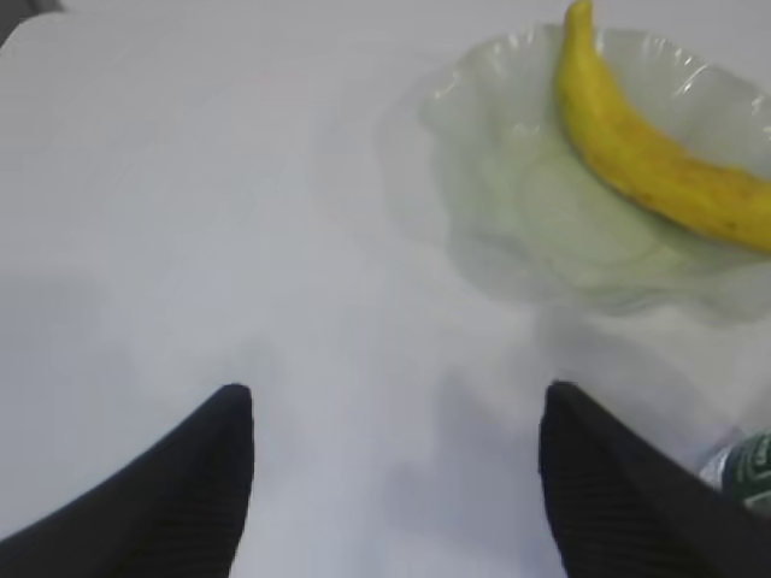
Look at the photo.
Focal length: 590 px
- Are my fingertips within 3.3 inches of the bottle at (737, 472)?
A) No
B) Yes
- A
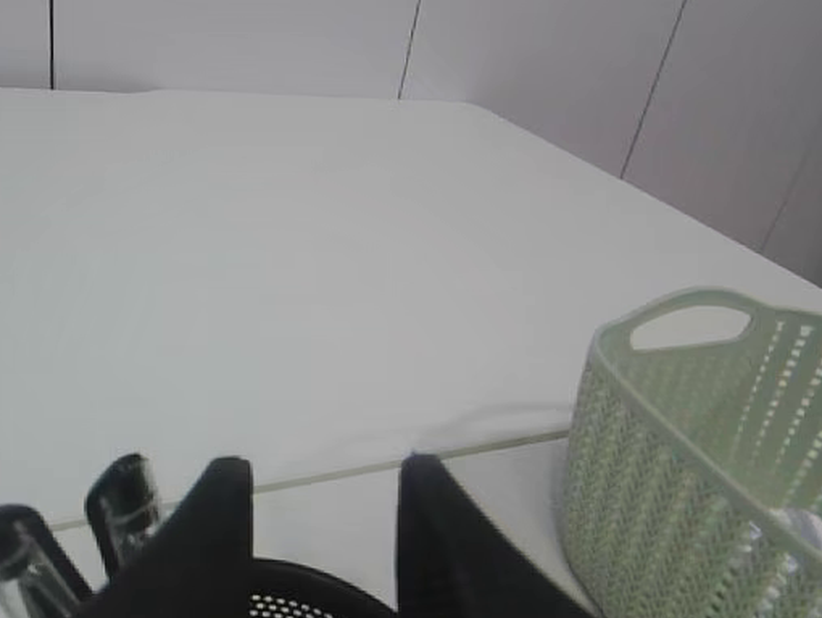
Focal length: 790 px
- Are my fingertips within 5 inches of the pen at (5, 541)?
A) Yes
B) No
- A
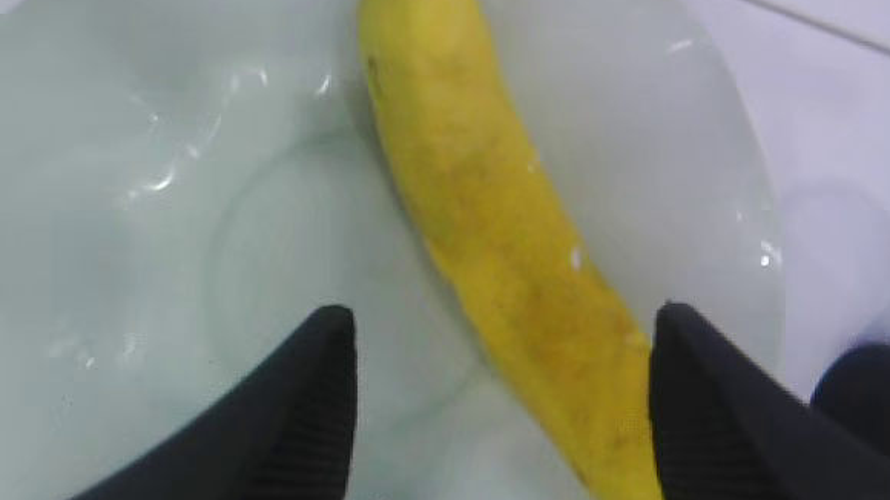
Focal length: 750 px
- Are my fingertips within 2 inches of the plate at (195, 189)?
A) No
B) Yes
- A
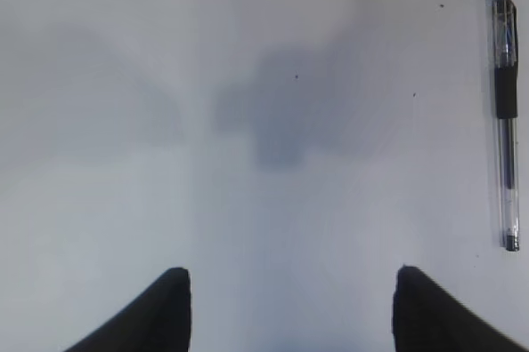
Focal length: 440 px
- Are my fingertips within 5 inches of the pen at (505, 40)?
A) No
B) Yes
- A
